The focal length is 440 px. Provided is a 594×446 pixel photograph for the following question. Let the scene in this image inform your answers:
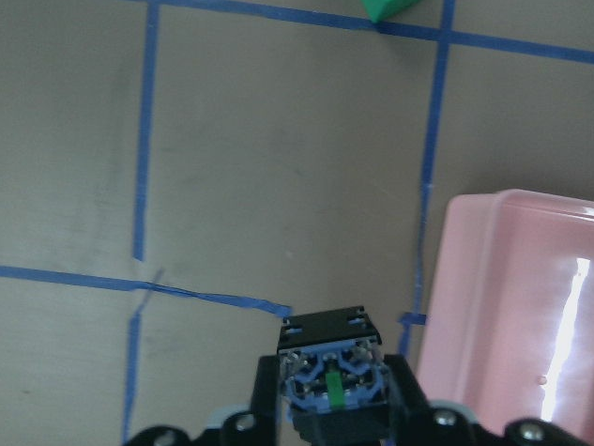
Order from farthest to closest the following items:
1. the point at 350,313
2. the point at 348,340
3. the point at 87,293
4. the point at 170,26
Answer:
the point at 87,293 → the point at 170,26 → the point at 350,313 → the point at 348,340

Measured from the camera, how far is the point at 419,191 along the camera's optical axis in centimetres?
36.9

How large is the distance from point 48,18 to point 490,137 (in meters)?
0.375

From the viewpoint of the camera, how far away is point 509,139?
0.365 m

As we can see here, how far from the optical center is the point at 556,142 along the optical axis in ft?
1.199

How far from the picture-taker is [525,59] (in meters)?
0.358

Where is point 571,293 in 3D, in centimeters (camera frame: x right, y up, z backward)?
(24.0, -6.2, -37.9)

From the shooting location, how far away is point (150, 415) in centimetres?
38.9

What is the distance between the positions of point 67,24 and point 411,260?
1.129 feet

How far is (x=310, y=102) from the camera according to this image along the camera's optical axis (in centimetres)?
36.0

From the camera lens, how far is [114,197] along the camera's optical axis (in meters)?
0.368

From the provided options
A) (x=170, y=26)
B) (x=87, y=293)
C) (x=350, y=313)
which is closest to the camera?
(x=350, y=313)

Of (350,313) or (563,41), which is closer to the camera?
(350,313)

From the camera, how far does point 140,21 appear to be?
0.352m

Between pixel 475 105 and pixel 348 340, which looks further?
pixel 475 105

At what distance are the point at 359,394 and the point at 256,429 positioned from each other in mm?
43

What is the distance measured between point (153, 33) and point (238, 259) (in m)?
0.197

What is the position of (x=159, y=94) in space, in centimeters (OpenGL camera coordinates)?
(-11.3, 10.5, -35.8)

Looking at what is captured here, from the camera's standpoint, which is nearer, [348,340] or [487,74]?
[348,340]

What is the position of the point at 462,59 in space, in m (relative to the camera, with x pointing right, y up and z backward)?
(0.136, 0.134, -0.357)

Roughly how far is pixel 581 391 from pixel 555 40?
0.306 m

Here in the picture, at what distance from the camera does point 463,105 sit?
362 mm

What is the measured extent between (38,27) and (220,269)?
0.246m
